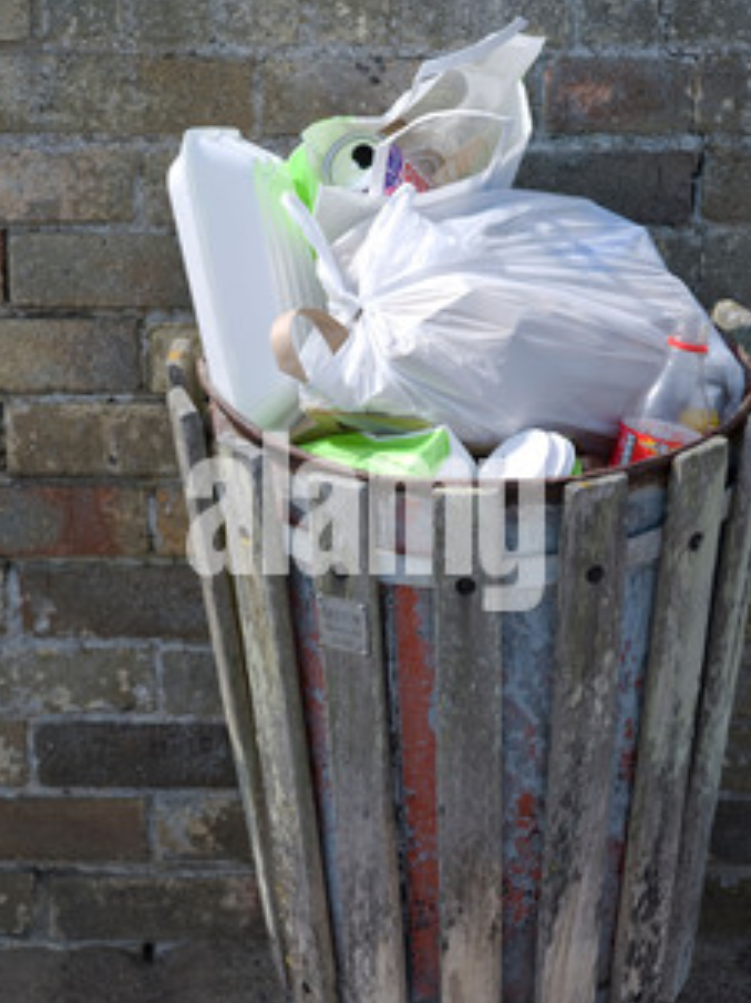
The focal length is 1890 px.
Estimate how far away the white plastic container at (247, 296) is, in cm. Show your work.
Edge pixels: (219, 127), (286, 429)
Real size ≈ 40.2 cm
Size in pixels = √((286 - 219)² + (429 - 127)²) = 309 px
Depth = focal length × real size / size in pixels = 1890 × 40.2 / 309 = 245.9 cm
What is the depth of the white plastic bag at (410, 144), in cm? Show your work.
Edge pixels: (300, 147), (544, 37)
Real size ≈ 36.0 cm
Size in pixels = √((544 - 300)² + (147 - 37)²) = 268 px
Depth = focal length × real size / size in pixels = 1890 × 36.0 / 268 = 253.9 cm
